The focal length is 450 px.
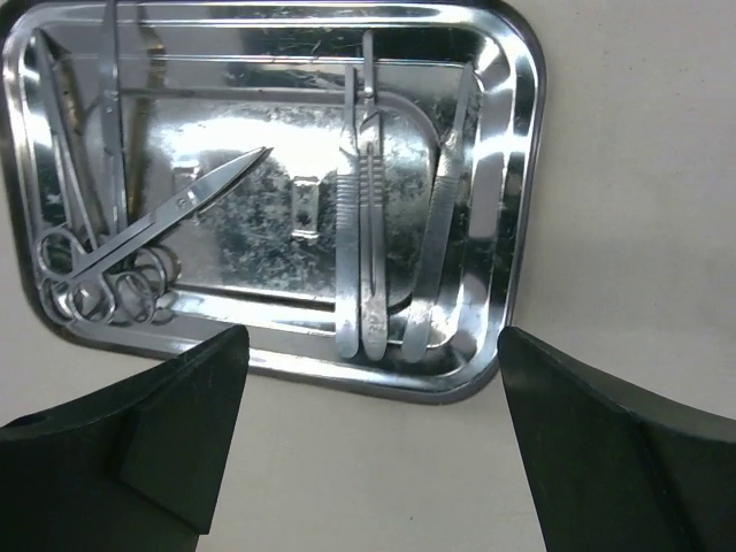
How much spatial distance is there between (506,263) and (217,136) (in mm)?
135

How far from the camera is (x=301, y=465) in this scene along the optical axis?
236mm

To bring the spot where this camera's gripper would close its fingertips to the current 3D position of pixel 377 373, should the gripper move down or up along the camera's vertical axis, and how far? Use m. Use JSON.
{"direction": "down", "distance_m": 0.024}

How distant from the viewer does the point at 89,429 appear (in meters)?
0.068

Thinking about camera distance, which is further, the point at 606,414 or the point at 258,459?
the point at 258,459

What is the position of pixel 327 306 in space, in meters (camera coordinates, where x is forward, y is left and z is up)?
(0.208, 0.023, -0.011)

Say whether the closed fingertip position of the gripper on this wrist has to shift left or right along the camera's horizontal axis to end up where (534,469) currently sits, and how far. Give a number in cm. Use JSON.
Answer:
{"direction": "right", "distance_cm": 4.2}

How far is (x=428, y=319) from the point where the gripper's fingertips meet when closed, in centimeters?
5.5

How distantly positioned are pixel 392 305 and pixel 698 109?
0.445 ft

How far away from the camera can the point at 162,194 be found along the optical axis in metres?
0.209

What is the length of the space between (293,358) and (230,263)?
0.054 metres

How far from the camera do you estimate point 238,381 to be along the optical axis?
0.455ft

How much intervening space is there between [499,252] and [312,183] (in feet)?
0.274

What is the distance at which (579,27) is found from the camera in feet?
0.523

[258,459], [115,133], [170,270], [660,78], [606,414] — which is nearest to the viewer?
[606,414]

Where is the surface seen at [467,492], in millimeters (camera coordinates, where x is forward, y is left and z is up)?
(220, -44, -102)

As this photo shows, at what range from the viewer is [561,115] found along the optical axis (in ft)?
0.551

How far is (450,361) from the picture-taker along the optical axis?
203mm

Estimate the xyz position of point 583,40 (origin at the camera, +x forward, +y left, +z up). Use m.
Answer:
(0.160, -0.074, 0.087)

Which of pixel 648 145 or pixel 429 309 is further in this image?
pixel 429 309

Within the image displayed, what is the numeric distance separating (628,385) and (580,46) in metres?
0.128

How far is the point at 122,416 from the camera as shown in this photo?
0.251 ft

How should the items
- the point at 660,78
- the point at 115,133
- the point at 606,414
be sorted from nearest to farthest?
the point at 606,414 < the point at 660,78 < the point at 115,133

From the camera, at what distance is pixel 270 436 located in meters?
0.235

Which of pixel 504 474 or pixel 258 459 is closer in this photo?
pixel 504 474

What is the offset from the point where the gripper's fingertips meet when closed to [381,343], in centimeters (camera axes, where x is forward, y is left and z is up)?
(5.7, -0.3, -1.0)

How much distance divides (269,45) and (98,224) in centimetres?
12.2
